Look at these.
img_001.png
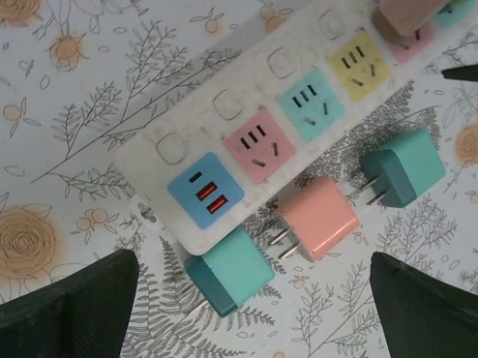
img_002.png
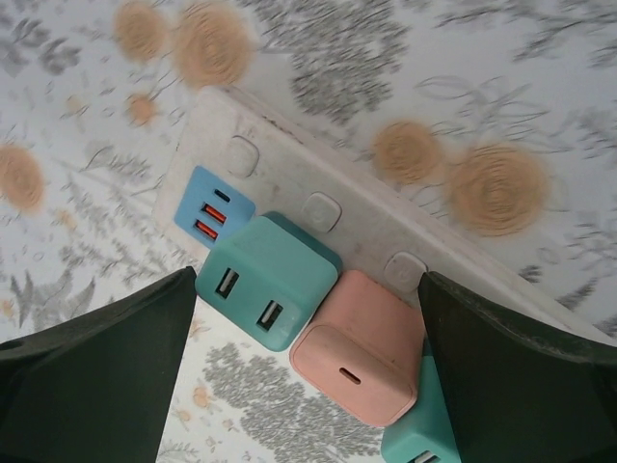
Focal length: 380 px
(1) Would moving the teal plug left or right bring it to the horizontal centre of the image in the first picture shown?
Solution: left
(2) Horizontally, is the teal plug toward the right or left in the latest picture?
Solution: right
